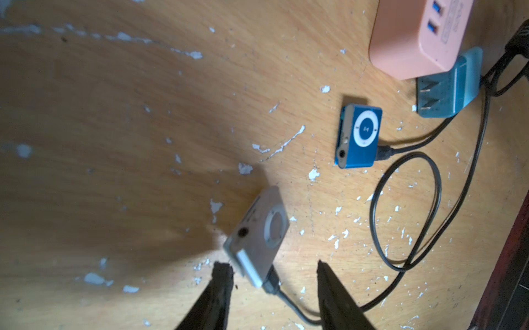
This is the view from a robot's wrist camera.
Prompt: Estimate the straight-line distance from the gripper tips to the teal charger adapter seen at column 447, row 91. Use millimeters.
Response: 180

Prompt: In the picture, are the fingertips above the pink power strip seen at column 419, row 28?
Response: No

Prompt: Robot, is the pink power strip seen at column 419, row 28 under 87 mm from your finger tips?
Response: No

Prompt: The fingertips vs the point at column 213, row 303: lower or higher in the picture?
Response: Higher

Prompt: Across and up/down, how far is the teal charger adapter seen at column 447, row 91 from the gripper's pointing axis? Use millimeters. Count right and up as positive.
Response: [137, 73]

